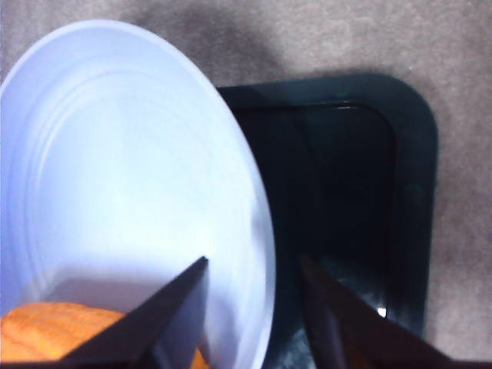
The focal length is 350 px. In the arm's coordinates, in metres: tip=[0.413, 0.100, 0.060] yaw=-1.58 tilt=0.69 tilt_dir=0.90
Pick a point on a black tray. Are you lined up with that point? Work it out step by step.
Black tray: at (344, 145)
Going straight down, the gripper lands at: (262, 264)
Gap right in the picture ≈ 0.025 m
Gap up in the picture ≈ 0.044 m
Picture right, in the arm's axes = (cos(yaw), sin(yaw)) = (cos(-1.58), sin(-1.58)) = (-0.009, -1.000)
Picture up, in the arm's axes = (-sin(yaw), cos(yaw)) = (1.000, -0.009)
Move = gap right × picture right + gap up × picture up = 0.025 × (-0.009, -1.000) + 0.044 × (1.000, -0.009) = (0.044, -0.025) m
New position = tip + move = (0.413, 0.100) + (0.044, -0.025) = (0.457, 0.075) m
Distance to move = √(0.044² + (-0.025)²) = 0.051 m
Lined up (within 0.02 m)? 0.051 ≥ 0.02, so no
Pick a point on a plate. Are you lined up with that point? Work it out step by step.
Plate: at (131, 176)
Going straight down, the gripper lands at: (262, 264)
Gap right in the picture ≈ -0.086 m
Gap up in the picture ≈ 0.033 m
Picture right, in the arm's axes = (cos(yaw), sin(yaw)) = (cos(-1.58), sin(-1.58)) = (-0.009, -1.000)
Picture up, in the arm's axes = (-sin(yaw), cos(yaw)) = (1.000, -0.009)
Move = gap right × picture right + gap up × picture up = -0.086 × (-0.009, -1.000) + 0.033 × (1.000, -0.009) = (0.034, 0.086) m
New position = tip + move = (0.413, 0.100) + (0.034, 0.086) = (0.447, 0.186) m
Distance to move = √(0.034² + 0.086²) = 0.092 m
Lined up (within 0.02 m)? 0.092 ≥ 0.02, so no
